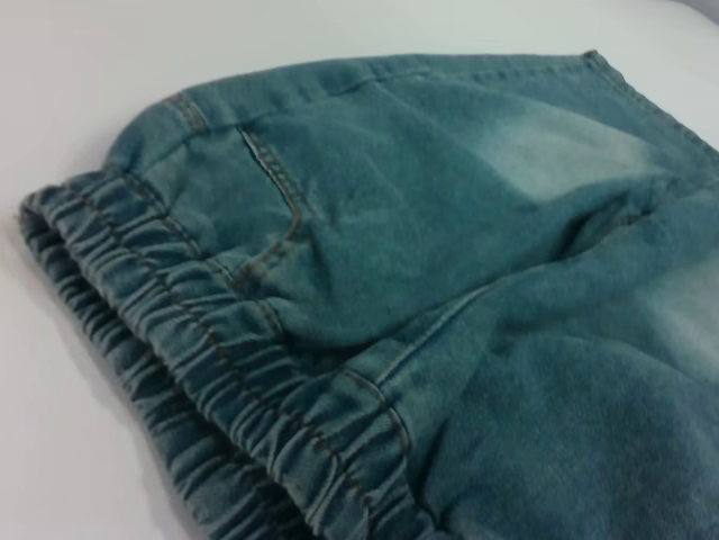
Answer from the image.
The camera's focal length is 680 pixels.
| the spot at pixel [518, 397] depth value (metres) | 0.265 |
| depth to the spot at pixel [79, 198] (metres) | 0.248 |
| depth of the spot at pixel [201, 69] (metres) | 0.362 |
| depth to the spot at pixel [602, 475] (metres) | 0.252 |
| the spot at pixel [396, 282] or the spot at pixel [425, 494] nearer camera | spot at pixel [425, 494] |
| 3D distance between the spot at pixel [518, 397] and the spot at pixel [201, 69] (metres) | 0.232 |
